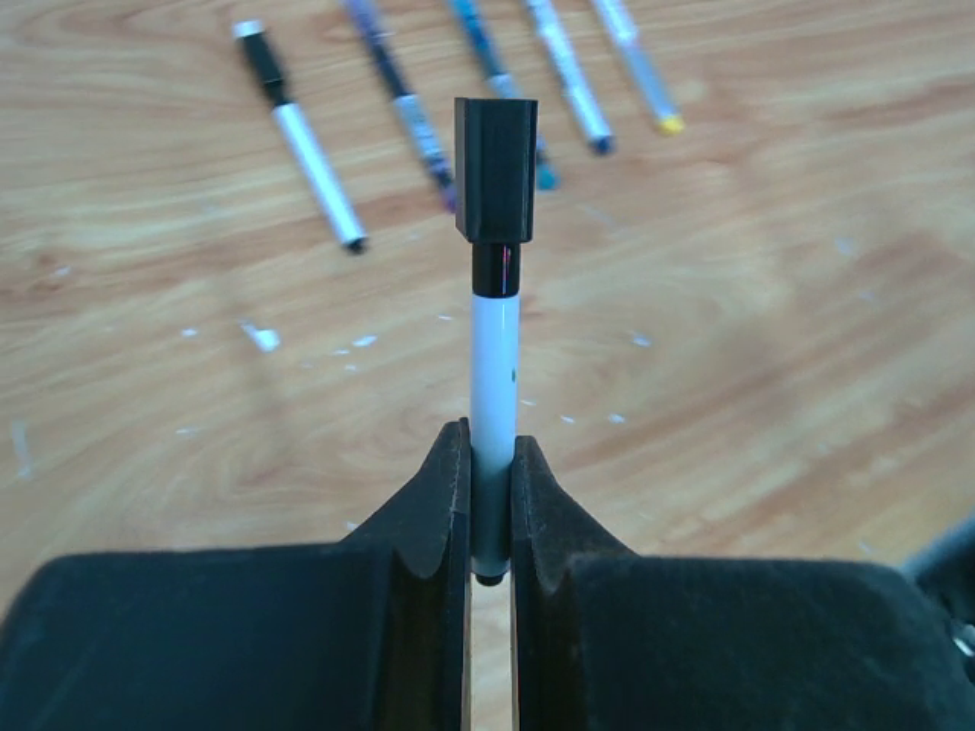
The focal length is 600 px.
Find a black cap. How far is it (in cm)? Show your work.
Pixel: (495, 130)
Edges: (495, 99), (495, 242)
Apparent size = 242 - 99 = 143 px
True size ≈ 2.2 cm
Depth = focal length * true size / apparent size = 600 * 2.2 / 143 = 9.2 cm
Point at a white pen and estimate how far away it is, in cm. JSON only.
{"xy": [249, 31], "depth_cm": 25.4}
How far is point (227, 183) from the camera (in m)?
0.253
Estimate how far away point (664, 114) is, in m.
0.322
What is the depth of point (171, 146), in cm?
24.9
